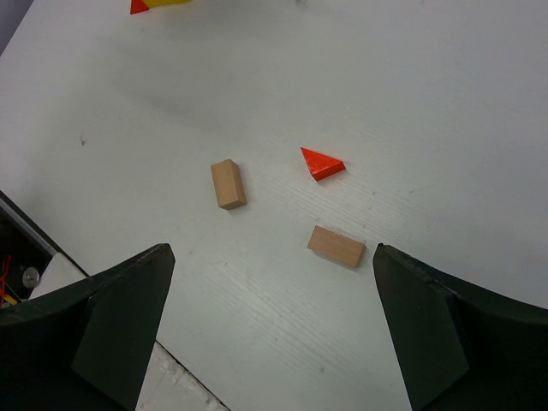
Gripper stays still; the tan block located at (225,171) moves. Left or right in the image to align?
[A] right [B] left
Answer: [A] right
With the tan block located at (225,171) as the goal, is the required motion of the small red block located at (324,166) to the left or to the right in the image?
[A] right [B] left
Answer: [B] left
